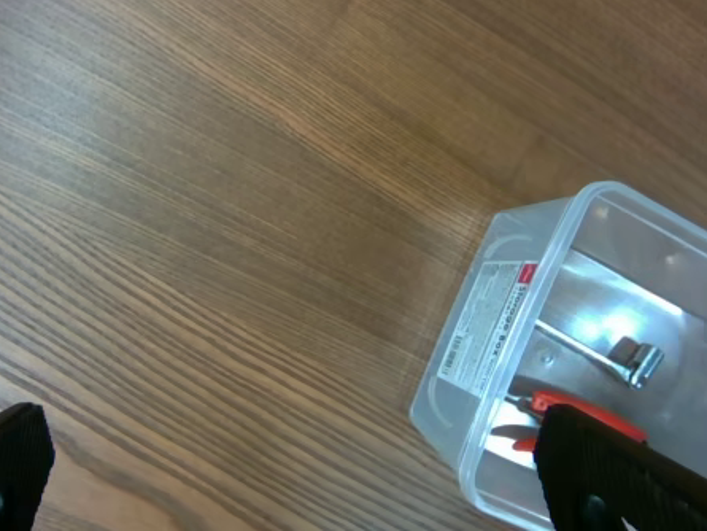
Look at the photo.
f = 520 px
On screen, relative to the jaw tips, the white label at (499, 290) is higher.
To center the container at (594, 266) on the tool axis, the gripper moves 218 millimetres right and 106 millimetres down.
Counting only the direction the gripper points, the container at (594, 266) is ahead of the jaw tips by 261 millimetres.
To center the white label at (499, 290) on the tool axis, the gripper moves 118 millimetres right and 83 millimetres down.
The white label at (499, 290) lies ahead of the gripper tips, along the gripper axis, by 188 millimetres.
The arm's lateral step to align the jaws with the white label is 118 millimetres right.
